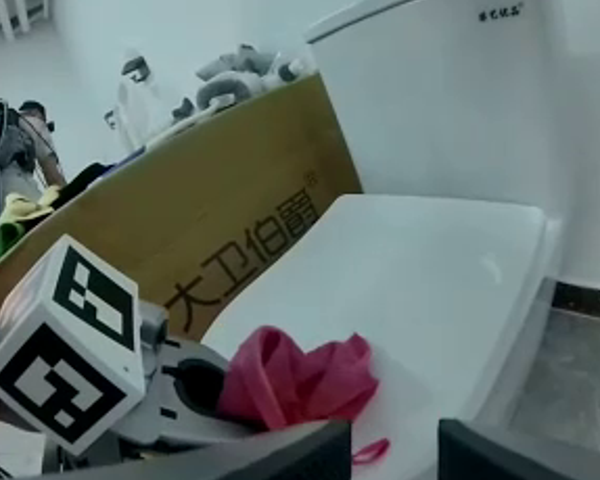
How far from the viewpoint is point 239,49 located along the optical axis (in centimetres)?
82.7

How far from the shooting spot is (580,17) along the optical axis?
299 millimetres

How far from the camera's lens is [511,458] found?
0.189ft

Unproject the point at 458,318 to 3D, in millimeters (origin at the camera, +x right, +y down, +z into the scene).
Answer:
(146, 74, 263)

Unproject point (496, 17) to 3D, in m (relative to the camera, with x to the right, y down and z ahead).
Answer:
(0.191, -0.245, 0.254)

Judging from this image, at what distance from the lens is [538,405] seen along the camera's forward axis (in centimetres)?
46.5

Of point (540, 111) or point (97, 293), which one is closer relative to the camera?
point (97, 293)

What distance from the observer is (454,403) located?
201mm

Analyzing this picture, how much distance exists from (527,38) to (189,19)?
1.194 m

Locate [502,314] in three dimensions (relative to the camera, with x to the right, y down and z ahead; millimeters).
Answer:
(179, 67, 238)

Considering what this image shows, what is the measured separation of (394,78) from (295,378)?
0.392 meters

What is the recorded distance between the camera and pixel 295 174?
631 mm

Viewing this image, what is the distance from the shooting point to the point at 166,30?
122.1 cm

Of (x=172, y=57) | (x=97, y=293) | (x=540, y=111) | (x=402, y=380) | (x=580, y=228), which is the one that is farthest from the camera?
(x=172, y=57)

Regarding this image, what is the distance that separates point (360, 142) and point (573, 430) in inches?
26.88

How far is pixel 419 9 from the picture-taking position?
313 millimetres

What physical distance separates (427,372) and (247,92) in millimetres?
654

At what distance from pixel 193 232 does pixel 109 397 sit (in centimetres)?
40.7

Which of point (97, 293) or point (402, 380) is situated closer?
point (97, 293)

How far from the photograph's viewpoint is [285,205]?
0.629m

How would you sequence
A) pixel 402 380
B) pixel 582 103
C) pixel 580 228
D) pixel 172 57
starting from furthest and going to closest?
pixel 172 57 → pixel 580 228 → pixel 582 103 → pixel 402 380

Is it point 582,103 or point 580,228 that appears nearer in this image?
point 582,103

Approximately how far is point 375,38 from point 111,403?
466mm
